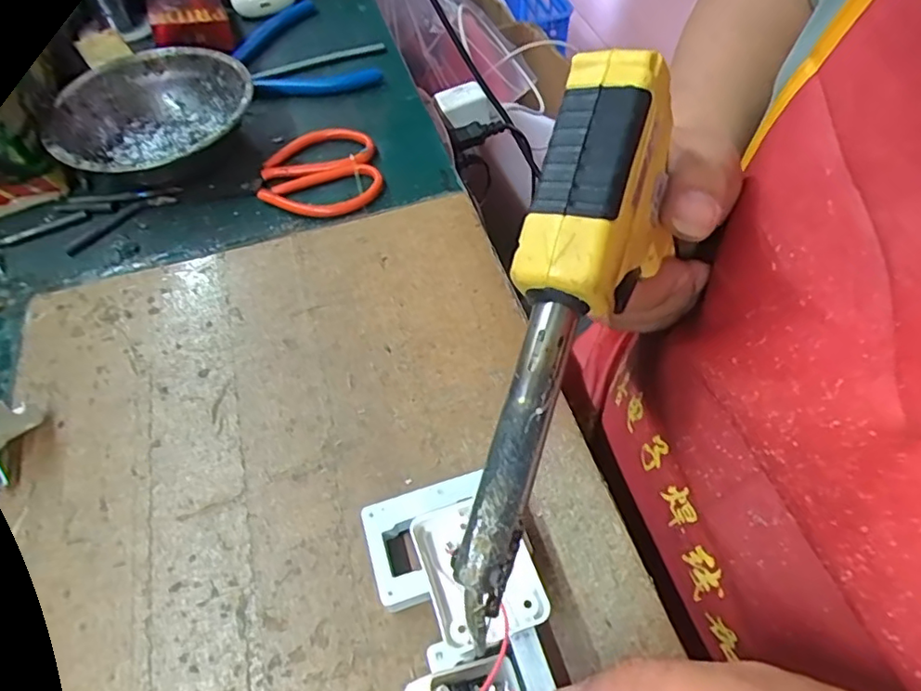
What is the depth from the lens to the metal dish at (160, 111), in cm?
38.6
